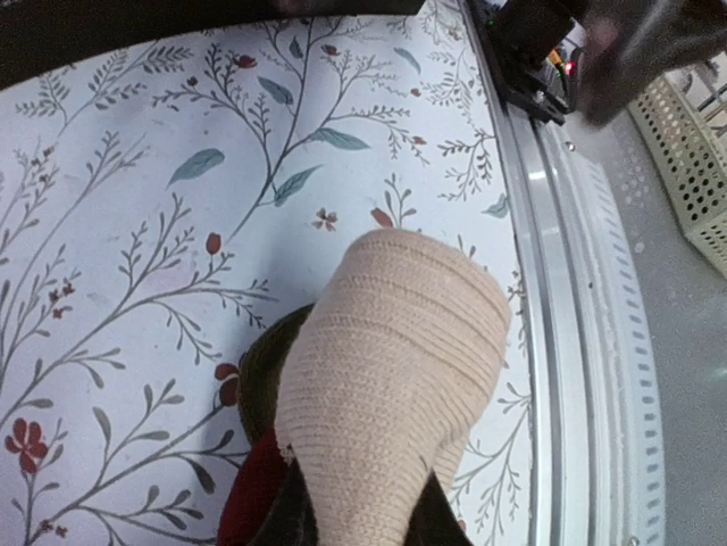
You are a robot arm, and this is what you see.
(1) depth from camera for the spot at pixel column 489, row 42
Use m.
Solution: Roughly 0.286 meters from the viewpoint.
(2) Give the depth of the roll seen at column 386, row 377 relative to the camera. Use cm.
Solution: Approximately 7.6 centimeters.
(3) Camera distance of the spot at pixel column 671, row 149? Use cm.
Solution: Approximately 36.2 centimeters.
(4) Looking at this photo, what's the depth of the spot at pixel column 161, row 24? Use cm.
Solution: It's about 15.0 centimeters away.
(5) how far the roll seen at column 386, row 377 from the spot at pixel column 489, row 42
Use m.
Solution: About 0.321 meters.
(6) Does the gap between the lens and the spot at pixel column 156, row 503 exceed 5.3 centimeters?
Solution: yes
